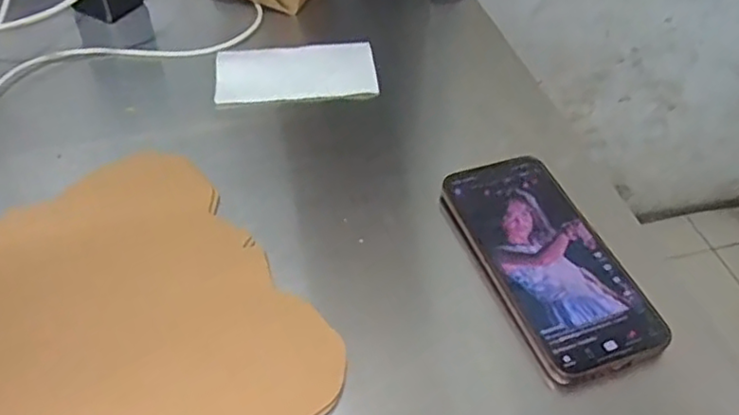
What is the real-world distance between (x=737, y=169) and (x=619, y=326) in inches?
49.45

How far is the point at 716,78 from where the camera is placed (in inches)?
49.82

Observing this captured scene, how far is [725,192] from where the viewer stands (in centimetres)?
149.2

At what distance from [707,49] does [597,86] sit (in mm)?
207

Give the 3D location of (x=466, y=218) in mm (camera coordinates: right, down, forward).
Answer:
(65, 7, 442)

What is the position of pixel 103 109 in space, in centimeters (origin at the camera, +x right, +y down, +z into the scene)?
(-26.8, -9.9, 66.9)

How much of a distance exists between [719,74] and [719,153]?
0.729 ft

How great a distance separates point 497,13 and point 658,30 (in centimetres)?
29.8

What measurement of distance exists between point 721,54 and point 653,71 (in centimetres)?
12.7

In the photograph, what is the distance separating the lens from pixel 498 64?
1.132 meters

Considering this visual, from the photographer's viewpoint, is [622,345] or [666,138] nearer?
[622,345]

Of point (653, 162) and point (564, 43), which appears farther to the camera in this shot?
point (653, 162)

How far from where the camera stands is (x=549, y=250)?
1.391 ft

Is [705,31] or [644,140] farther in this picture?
[644,140]

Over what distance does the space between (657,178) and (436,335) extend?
2.452 ft

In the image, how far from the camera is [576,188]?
1.349 meters

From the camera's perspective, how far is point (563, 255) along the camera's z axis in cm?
42.0

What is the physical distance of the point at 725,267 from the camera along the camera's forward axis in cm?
149.1

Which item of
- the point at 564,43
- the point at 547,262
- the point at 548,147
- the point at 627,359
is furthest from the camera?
the point at 548,147

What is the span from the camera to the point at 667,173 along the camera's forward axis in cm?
143.1

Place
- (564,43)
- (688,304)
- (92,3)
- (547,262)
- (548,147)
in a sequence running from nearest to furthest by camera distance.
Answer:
(547,262) < (92,3) < (564,43) < (548,147) < (688,304)

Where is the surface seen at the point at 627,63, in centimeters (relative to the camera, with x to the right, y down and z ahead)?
(47.1, -26.2, 120.9)

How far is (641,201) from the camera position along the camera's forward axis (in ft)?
4.747
